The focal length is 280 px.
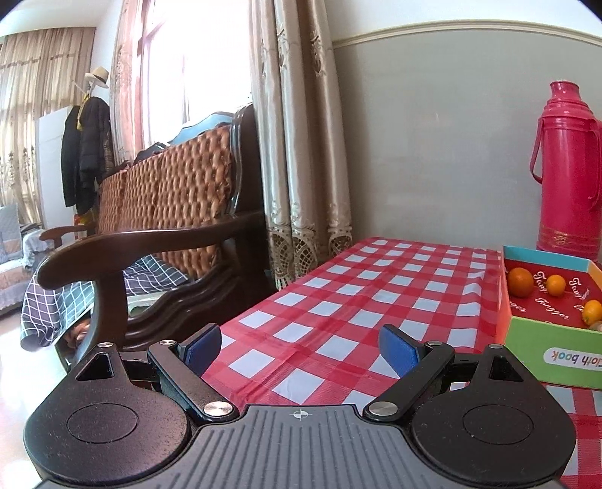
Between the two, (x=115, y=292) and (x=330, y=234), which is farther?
(x=330, y=234)

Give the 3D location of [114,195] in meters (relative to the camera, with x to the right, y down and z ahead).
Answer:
(-1.102, -0.387, 1.376)

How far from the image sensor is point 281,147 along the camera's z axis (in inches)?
24.02

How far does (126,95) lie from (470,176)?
1.91 m

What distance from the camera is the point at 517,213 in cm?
47.0

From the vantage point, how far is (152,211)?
3.331ft

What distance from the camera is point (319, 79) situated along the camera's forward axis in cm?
57.0

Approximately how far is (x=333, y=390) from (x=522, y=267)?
0.34 m

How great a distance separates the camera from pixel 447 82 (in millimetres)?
475

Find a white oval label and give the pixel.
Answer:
(574, 356)

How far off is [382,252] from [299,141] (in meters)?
0.30

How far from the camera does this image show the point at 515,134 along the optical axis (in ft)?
1.39

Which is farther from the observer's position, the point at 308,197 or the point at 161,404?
the point at 308,197

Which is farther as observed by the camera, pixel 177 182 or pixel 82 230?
pixel 82 230

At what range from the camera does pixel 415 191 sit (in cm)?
60.5

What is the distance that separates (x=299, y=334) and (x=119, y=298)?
397 mm

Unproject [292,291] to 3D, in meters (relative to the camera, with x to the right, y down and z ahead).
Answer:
(-0.012, 0.044, 0.394)

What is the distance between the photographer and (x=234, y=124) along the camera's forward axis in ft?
2.30
